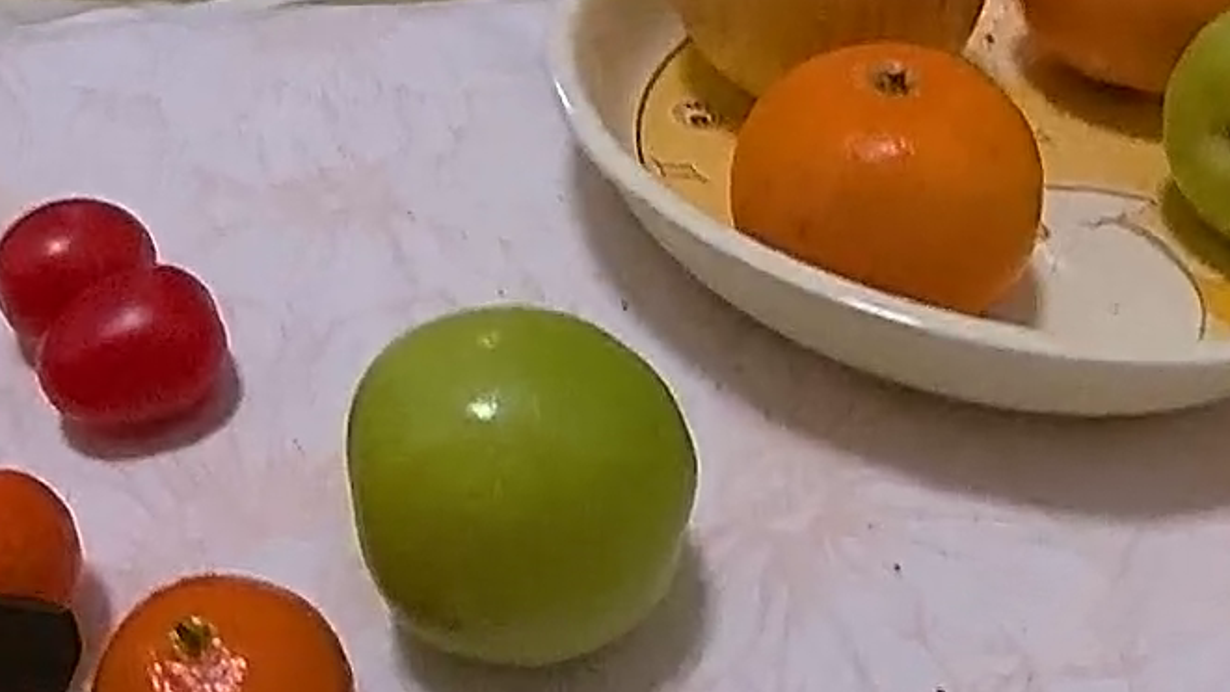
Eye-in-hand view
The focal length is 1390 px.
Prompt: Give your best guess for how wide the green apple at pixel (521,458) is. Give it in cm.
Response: about 4.8 centimeters

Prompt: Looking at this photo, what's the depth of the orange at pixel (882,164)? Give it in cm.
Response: about 22.0 centimeters

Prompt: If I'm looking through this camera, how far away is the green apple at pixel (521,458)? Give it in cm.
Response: about 18.6 centimeters

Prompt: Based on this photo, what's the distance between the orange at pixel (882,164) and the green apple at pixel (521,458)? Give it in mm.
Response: about 89 millimeters

